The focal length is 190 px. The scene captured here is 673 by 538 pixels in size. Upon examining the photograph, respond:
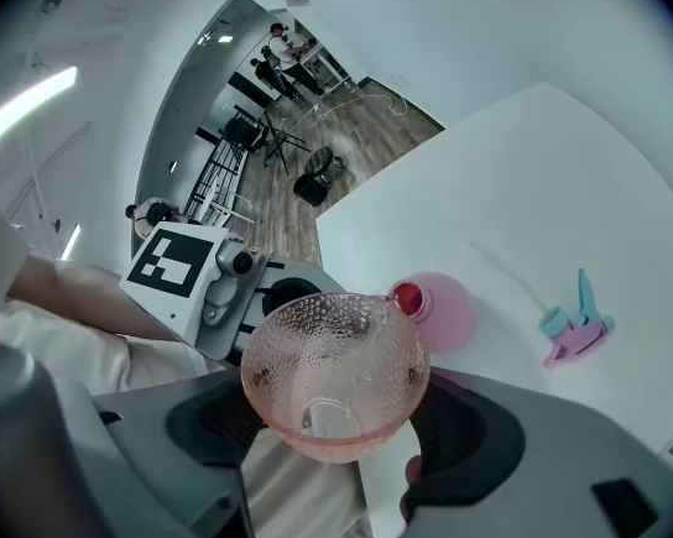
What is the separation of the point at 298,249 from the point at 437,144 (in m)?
1.601

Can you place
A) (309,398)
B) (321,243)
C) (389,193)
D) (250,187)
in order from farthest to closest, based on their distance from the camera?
(250,187) → (321,243) → (389,193) → (309,398)

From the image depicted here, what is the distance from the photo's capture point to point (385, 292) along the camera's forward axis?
28.6 centimetres

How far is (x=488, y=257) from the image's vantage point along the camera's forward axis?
0.668 feet

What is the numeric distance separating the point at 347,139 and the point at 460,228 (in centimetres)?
217.9

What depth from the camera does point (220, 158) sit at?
12.250ft

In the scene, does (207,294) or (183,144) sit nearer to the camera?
(207,294)

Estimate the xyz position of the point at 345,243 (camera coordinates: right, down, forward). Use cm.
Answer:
(1.8, -5.2, 36.9)

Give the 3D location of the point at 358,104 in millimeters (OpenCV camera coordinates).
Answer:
(276, -2150, 2007)

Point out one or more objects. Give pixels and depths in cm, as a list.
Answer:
- pink plastic bottle [443, 312]: 11.5 cm

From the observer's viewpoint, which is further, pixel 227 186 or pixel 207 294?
pixel 227 186

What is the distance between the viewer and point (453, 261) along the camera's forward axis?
232 mm

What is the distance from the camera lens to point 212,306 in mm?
113

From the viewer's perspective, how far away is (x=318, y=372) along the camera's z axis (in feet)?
0.304

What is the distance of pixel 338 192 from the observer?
1.693m

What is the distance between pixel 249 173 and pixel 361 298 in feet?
15.188

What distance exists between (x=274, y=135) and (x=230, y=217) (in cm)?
188.2

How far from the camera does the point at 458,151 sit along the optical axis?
0.262 metres
